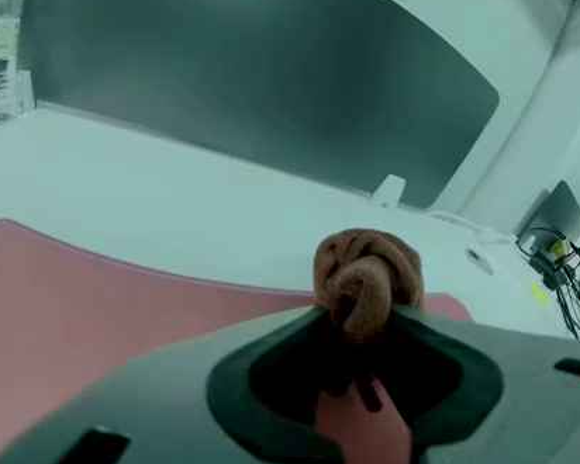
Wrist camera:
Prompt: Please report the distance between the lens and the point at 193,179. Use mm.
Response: 226 millimetres

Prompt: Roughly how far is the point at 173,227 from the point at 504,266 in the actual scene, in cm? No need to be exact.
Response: 55 centimetres

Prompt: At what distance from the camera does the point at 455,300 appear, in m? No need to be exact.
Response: 0.19 metres

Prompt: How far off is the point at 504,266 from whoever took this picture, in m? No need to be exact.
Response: 0.30 metres

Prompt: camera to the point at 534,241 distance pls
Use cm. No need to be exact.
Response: 41 centimetres

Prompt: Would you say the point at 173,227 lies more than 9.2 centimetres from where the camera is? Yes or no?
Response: yes

